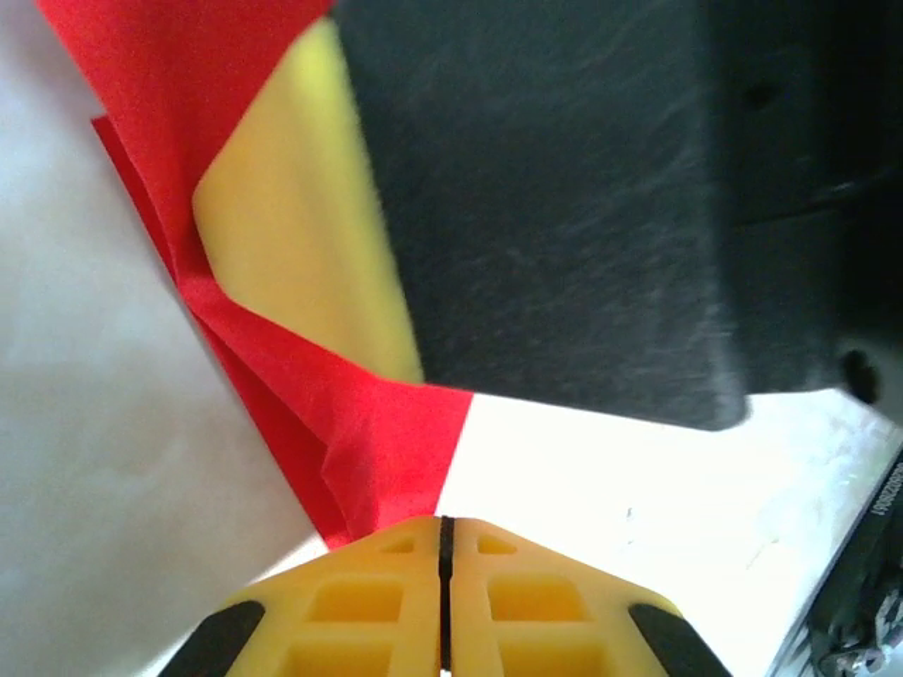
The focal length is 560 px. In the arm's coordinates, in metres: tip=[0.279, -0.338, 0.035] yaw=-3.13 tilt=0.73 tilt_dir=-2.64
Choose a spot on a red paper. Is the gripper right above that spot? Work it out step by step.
Red paper: at (361, 444)
Going straight down, the gripper lands at: (386, 508)
Gap right in the image ≈ -0.005 m
Gap up in the image ≈ 0.014 m
Image right, in the arm's axes = (cos(yaw), sin(yaw)) = (cos(-3.13), sin(-3.13)) = (-1.000, -0.012)
Image up, in the arm's axes = (-sin(yaw), cos(yaw)) = (0.012, -1.000)
Move = gap right * image right + gap up * image up = -0.005 * (-1.000, -0.012) + 0.014 * (0.012, -1.000) = (0.005, -0.014) m
New position = tip + move = (0.279, -0.338) + (0.005, -0.014) = (0.284, -0.352) m
Distance to move = sqrt(0.005^2 + (-0.014)^2) = 0.015 m
Lined up (within 0.02 m)? 0.015 < 0.02, so yes
